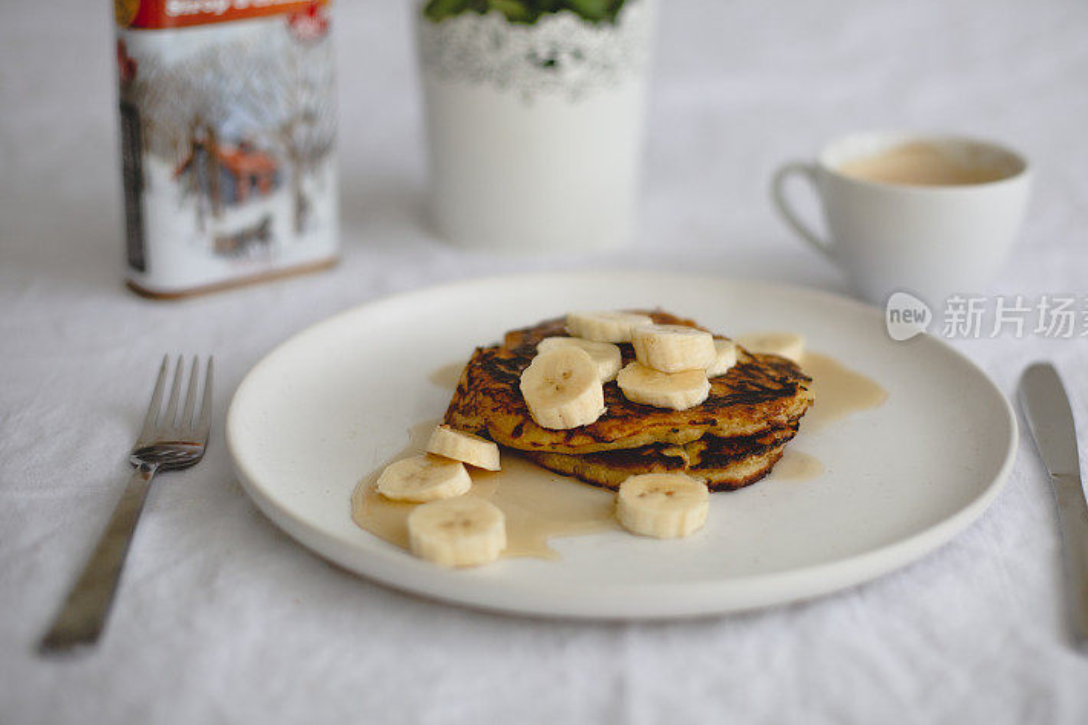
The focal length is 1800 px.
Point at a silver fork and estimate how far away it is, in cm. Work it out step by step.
Location: (149, 460)
Endpoints: (60, 650), (210, 356)
Span in pixels = sqrt((210 - 60)^2 + (650 - 356)^2) = 330 px
Physical span: about 11.2 cm
Distance = focal length * physical span / span in pixels = 1800 * 11.2 / 330 = 61.1 cm
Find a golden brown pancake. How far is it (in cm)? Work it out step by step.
Location: (632, 425)
Endpoints: (451, 403), (794, 428)
Span in pixels = sqrt((794 - 451)^2 + (428 - 403)^2) = 344 px
Physical span: about 12.1 cm
Distance = focal length * physical span / span in pixels = 1800 * 12.1 / 344 = 63.3 cm
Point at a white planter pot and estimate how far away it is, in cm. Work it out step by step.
Location: (537, 127)
Endpoints: (491, 247), (576, 17)
Span in pixels = sqrt((576 - 491)^2 + (247 - 17)^2) = 245 px
Physical span: about 11.7 cm
Distance = focal length * physical span / span in pixels = 1800 * 11.7 / 245 = 86.0 cm
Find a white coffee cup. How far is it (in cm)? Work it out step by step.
Location: (912, 215)
Endpoints: (777, 206), (1019, 221)
Span in pixels = sqrt((1019 - 777)^2 + (221 - 206)^2) = 242 px
Physical span: about 10.7 cm
Distance = focal length * physical span / span in pixels = 1800 * 10.7 / 242 = 79.6 cm
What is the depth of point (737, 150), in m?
1.03
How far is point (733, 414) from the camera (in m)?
0.63
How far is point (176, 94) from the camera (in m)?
0.76
